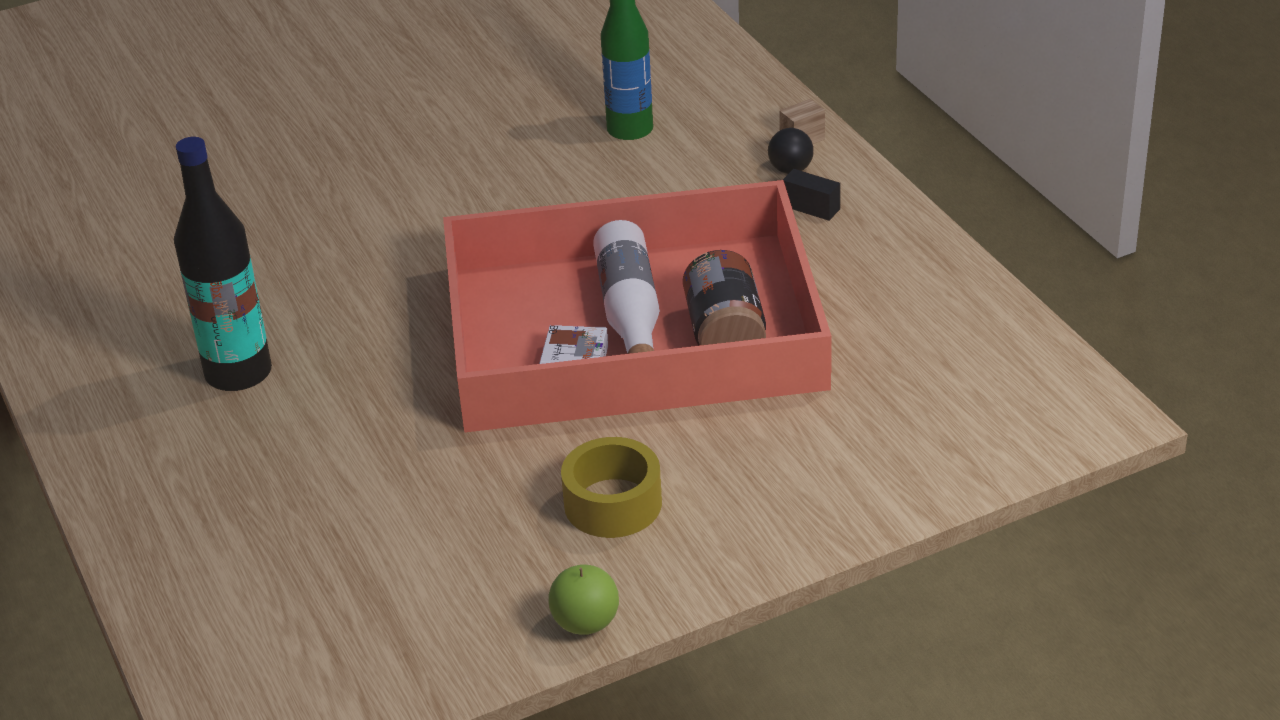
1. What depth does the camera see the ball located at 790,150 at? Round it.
9 feet.
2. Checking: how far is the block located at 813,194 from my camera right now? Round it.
9 feet.
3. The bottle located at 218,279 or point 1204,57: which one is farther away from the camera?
Point 1204,57.
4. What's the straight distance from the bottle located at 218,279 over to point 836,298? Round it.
2 feet.
